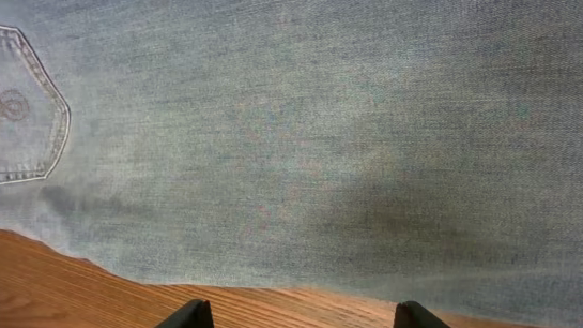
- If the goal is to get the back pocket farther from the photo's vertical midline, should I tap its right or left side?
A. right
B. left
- A
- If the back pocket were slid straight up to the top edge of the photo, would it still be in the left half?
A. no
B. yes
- B
